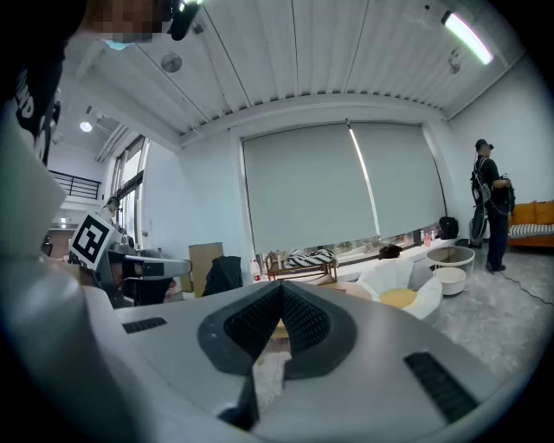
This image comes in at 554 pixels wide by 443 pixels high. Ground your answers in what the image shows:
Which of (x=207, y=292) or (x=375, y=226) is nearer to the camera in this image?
(x=207, y=292)

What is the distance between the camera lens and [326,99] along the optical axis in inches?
57.89

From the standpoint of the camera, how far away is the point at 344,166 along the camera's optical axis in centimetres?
168.6

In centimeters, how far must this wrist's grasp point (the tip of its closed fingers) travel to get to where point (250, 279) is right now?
168.2

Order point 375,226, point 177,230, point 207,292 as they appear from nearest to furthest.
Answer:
point 207,292
point 375,226
point 177,230

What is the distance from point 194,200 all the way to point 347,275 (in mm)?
2367

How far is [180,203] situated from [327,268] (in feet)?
7.867

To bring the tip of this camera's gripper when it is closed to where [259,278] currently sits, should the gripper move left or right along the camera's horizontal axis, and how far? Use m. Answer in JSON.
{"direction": "left", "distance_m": 0.277}

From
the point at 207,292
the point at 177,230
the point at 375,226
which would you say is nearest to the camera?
the point at 207,292

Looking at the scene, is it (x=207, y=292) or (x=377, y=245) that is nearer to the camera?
(x=207, y=292)

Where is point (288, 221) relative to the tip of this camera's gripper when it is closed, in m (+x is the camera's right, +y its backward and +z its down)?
(0.109, -1.645, -0.002)

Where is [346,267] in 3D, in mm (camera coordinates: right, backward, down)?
(894, -1612, 691)

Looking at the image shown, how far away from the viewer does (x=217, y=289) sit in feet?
3.721

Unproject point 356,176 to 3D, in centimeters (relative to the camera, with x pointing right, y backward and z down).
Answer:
(105.9, -165.6, -58.3)

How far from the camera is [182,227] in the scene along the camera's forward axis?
69.85 inches

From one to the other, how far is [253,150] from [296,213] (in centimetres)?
119.8

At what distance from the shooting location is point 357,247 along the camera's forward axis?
177.6 cm

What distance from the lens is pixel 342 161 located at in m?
1.693

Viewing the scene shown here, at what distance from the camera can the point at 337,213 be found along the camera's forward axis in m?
1.668

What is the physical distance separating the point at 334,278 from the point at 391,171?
1772mm

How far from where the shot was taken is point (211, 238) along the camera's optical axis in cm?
169.7

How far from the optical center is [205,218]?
1727mm

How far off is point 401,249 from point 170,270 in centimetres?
221.7

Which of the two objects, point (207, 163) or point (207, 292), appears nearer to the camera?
point (207, 292)

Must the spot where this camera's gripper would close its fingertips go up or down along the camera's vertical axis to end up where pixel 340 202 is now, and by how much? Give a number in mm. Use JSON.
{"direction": "up", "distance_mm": 259}

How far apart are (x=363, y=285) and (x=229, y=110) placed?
2951 mm

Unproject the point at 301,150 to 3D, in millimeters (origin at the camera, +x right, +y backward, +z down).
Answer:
(299, -1779, -970)
